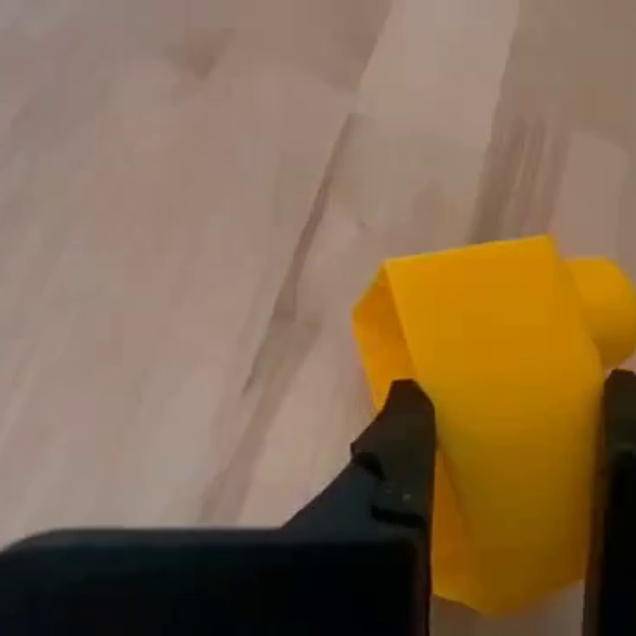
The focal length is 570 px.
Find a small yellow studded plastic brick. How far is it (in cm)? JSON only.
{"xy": [506, 370], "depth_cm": 9.7}
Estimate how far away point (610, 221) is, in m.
0.18
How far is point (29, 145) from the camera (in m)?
0.17
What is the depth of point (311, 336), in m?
0.15
